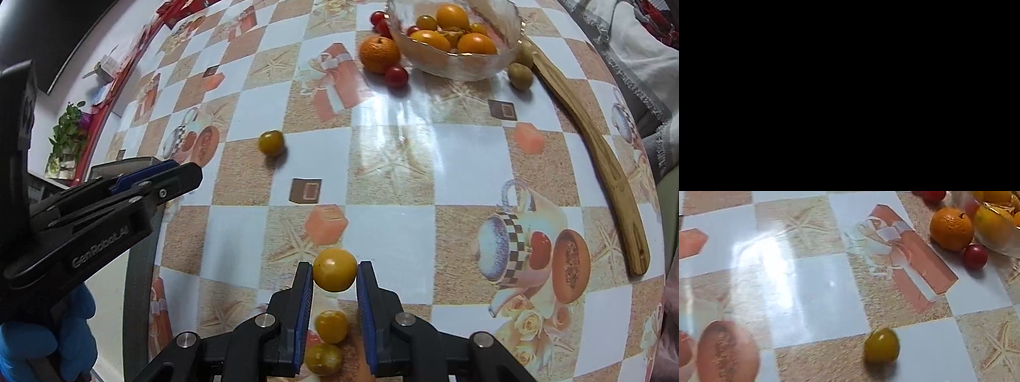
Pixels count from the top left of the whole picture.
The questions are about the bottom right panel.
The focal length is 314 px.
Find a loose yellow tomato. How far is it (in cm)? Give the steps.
Pixel: (881, 346)
Edge pixels: (881, 328), (881, 364)
Size in the image = 364 - 328 = 36 px
Actual size ≈ 2.2 cm
Depth = focal length * actual size / size in the image = 314 * 2.2 / 36 = 19.2 cm
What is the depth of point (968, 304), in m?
0.218
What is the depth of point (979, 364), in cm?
19.8
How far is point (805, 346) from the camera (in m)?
0.194
